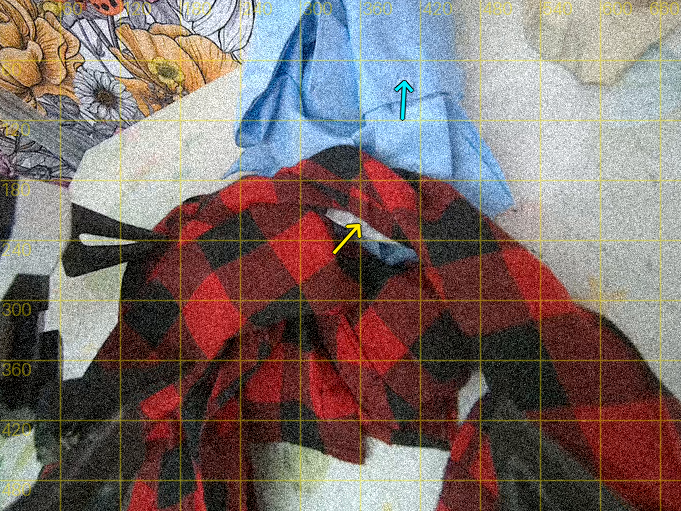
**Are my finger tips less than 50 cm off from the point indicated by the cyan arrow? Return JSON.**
{"estimate": true}

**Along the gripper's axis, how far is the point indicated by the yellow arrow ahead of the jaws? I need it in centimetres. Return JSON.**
{"estimate_cm": 15.5}

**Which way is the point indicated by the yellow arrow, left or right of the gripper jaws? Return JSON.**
{"estimate": "right"}

